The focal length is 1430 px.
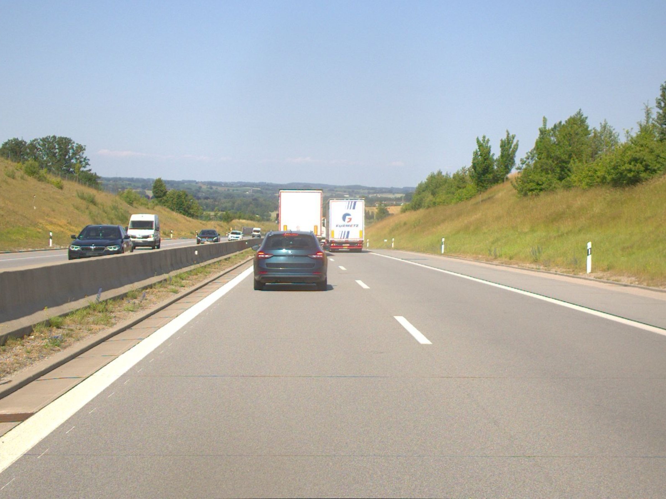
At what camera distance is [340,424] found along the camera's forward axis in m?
11.1

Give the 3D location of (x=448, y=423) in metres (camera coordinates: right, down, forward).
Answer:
(0.90, 1.36, 11.19)

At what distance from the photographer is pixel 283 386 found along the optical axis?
13916 millimetres

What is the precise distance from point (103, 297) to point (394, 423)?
14108mm

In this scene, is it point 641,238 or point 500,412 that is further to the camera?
point 641,238

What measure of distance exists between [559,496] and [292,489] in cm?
154

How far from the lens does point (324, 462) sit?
9316mm

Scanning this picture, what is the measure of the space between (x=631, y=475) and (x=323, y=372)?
252 inches

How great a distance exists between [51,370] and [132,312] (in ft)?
30.8

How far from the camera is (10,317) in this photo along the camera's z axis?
57.2 feet

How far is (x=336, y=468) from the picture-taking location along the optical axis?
357 inches

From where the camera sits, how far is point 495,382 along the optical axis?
1409 centimetres

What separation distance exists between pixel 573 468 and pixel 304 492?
6.30ft

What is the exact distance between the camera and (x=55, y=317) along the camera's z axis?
1969cm

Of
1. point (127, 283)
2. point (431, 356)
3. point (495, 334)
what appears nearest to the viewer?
point (431, 356)

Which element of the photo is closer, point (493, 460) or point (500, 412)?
point (493, 460)

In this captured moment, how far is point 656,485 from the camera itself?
849 centimetres

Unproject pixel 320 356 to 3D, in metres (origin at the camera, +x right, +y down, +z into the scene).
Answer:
(-0.15, 1.26, 16.85)

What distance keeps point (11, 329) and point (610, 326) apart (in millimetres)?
9912

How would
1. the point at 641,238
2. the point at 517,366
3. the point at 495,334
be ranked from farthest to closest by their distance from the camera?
the point at 641,238 → the point at 495,334 → the point at 517,366

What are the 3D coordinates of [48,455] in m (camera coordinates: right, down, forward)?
(-1.89, 1.36, 9.47)

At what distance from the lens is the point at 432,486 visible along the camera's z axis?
8430 mm

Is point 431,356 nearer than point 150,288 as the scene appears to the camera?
Yes
